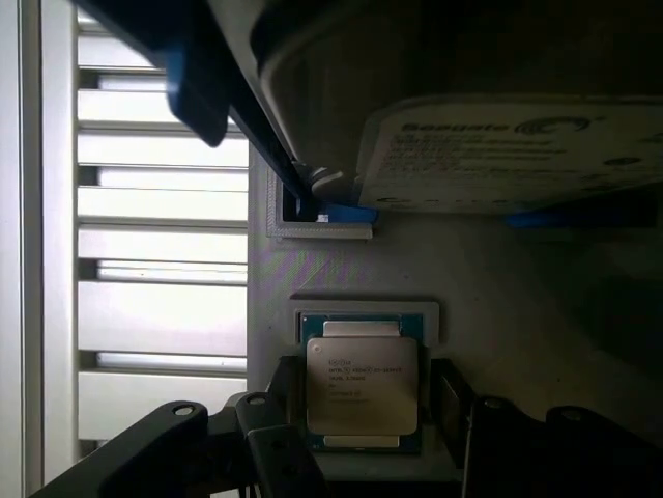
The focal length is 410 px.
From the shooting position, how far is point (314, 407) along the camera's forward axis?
152 millimetres

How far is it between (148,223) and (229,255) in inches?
1.48

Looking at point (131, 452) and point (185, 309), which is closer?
point (131, 452)

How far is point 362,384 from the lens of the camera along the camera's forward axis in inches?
5.94

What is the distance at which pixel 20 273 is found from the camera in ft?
0.571

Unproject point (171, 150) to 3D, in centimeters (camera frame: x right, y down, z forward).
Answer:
(-6.7, -4.3, 17.1)

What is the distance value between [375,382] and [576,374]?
0.084 metres

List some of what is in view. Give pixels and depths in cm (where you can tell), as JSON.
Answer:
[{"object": "cpu", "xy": [362, 382], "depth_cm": 15.1}, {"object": "pale holder", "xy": [364, 311], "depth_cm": 15.6}, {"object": "upright silver hard drive", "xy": [498, 145]}]

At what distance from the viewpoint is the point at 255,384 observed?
0.168 metres

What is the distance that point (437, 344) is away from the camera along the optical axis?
15.4cm

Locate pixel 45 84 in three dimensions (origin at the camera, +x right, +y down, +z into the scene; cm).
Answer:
(-12.1, -7.2, 17.1)

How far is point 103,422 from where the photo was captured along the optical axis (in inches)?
6.98

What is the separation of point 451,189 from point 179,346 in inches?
5.22

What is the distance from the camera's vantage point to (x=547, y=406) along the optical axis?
164 millimetres

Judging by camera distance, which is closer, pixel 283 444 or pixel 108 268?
pixel 283 444

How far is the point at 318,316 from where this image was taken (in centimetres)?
15.6

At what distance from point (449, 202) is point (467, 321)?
0.061m

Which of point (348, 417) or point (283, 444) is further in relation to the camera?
point (348, 417)
